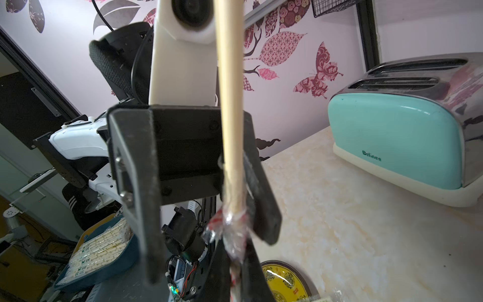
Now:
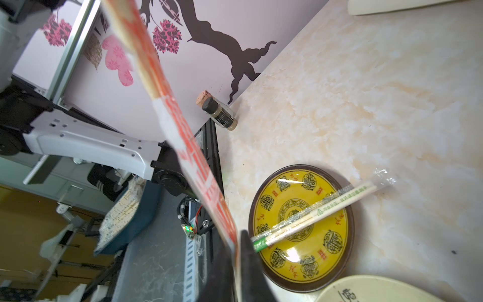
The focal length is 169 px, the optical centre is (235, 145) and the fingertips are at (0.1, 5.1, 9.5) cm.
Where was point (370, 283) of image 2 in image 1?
out of view
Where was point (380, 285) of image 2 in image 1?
out of view
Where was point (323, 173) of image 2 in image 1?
[300, 277]
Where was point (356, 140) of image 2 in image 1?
[326, 257]
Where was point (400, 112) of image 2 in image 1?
[355, 247]
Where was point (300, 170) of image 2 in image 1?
[284, 268]
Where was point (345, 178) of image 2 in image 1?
[314, 286]
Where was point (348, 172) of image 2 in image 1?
[317, 282]
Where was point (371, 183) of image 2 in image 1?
[331, 299]
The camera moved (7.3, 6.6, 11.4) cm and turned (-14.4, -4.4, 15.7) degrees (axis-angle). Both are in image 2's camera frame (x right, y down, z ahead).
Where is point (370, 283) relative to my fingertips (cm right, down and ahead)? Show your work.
Same point in image 1: out of view, so can't triangulate
Depth by eye ≈ 15.2 cm
Right of the camera ≈ 12.1 cm
Down from the camera ≈ 11.6 cm
From the fingertips = (right, down, depth) − fingertips = (12.1, 11.6, 15.2) − (0.1, 5.1, 9.5) = (12.0, 6.5, 5.7) cm
Would the fingertips close on that exact spot? no
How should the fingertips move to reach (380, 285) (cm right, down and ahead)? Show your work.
Same point in image 1: out of view, so can't triangulate
Depth by eye ≈ 14.8 cm
Right of the camera ≈ 12.7 cm
Down from the camera ≈ 11.4 cm
From the fingertips = (right, down, depth) − fingertips = (12.7, 11.4, 14.8) − (0.1, 5.1, 9.5) = (12.6, 6.3, 5.3) cm
Would the fingertips close on that exact spot? no
